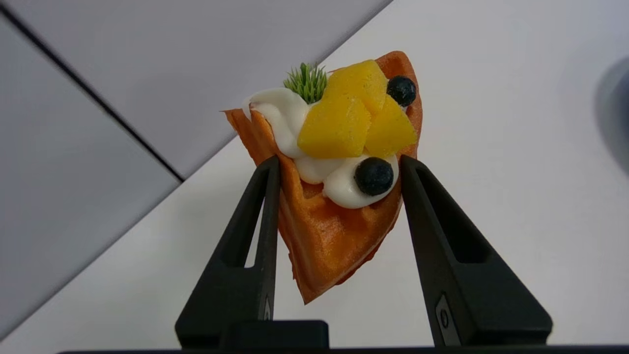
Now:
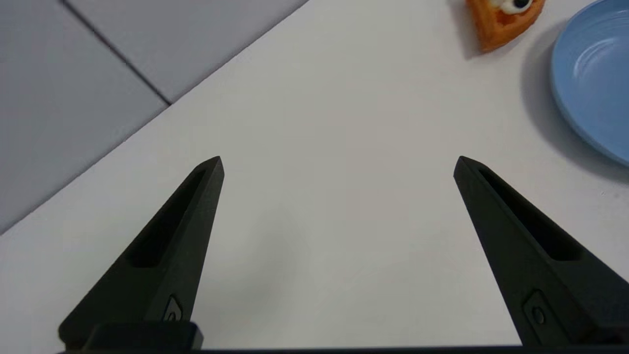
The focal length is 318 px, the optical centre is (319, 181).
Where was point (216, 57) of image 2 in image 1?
hidden
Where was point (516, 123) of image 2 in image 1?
[612, 171]
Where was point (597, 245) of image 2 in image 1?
out of view
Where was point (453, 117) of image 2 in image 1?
[541, 169]
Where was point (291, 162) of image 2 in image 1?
hidden
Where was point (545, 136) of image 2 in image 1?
out of view
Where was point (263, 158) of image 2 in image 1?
hidden
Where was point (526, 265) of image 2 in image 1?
on the gripper
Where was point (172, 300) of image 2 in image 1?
on the gripper
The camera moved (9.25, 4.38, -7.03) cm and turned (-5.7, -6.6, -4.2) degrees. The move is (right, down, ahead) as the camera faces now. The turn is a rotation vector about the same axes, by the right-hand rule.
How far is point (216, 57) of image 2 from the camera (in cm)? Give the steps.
Same point in image 1: hidden, so can't triangulate
Depth by eye ≈ 36.2 cm
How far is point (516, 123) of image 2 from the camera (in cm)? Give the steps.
Same point in image 1: (612, 171)
Lens distortion: small
Without the rotation = (612, 171) rotated by (5.7, 6.6, 4.2) degrees = (691, 162)
Disparity in x = 691 - 516 = 175 px
Pixels from centre = 691 - 319 = 372 px
Depth = (focal length × move right - pixels from centre × move ahead) / disparity = (318 × 9.25 - 372 × (-7.03)) / 175 = (2941.5 - (-2615.16)) / 175 = 5556.66 / 175 = 31.8 cm
